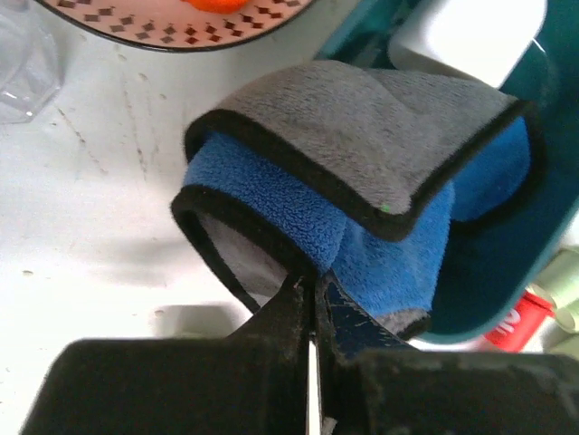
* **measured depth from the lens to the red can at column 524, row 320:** 23.4 cm.
